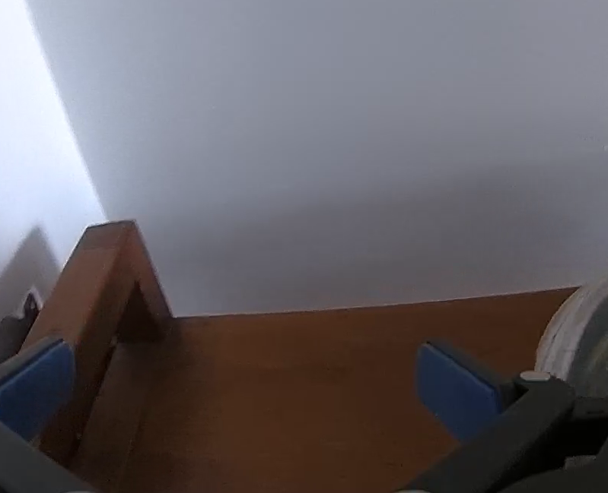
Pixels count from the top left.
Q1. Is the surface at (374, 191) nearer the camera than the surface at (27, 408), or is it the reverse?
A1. The surface at (27, 408).

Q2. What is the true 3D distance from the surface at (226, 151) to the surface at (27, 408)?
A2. 325 millimeters.

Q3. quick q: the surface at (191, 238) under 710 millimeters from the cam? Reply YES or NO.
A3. YES.

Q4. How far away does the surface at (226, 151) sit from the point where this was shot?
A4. 416 millimeters.

